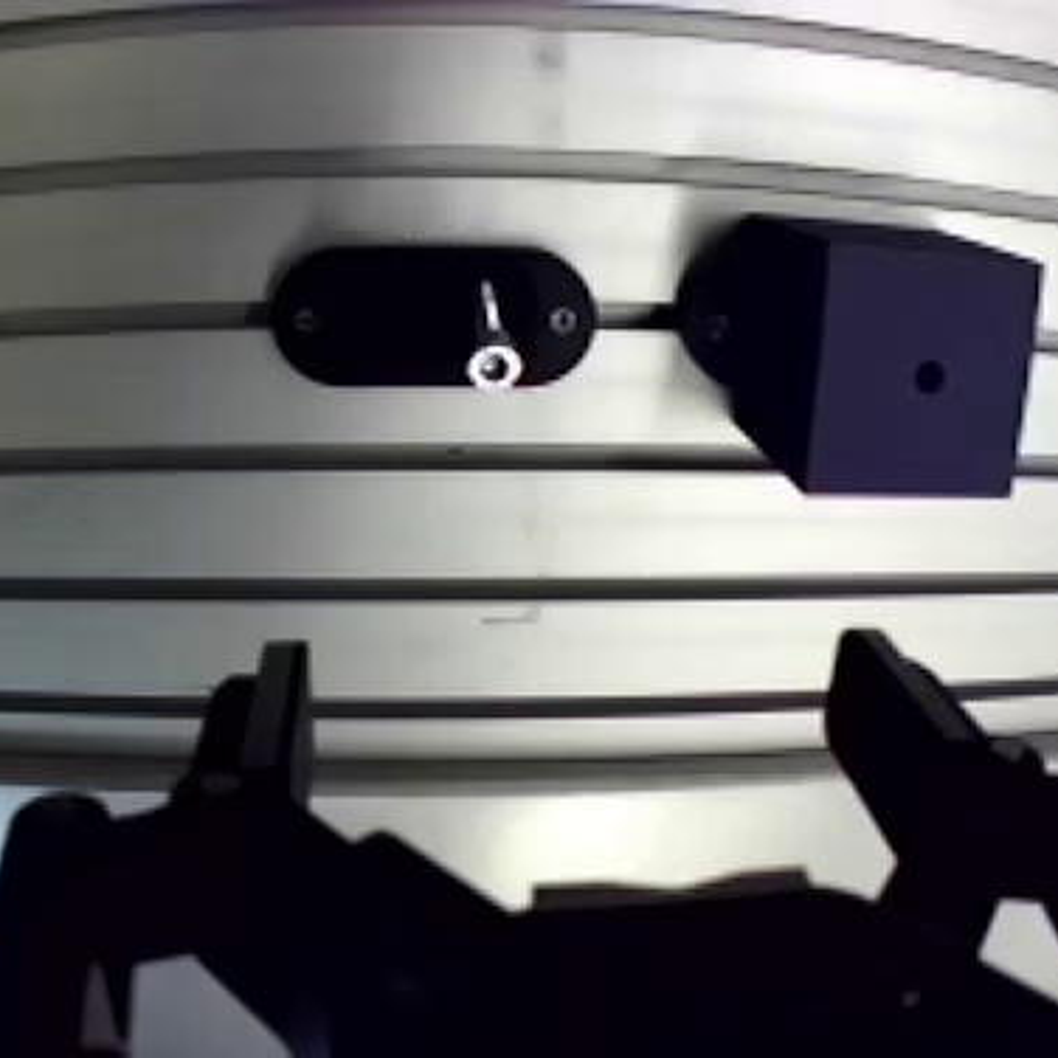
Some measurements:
Can I get the width of the black oval holder @ (x=367, y=319)?
approx. 0.046 meters
Compute the depth of the black oval holder @ (x=367, y=319) in camera coordinates.
approx. 0.335 meters
Quick question, how long is the black oval holder @ (x=367, y=319)?
approx. 0.107 meters
If you measured straight from the slotted aluminium table @ (x=43, y=536) to the silvery bolt @ (x=496, y=370) with a ruler, what would you get?
approx. 0.180 meters
Of the dark blue cube @ (x=884, y=353) and the slotted aluminium table @ (x=43, y=536), which lies nearer to the camera?
the dark blue cube
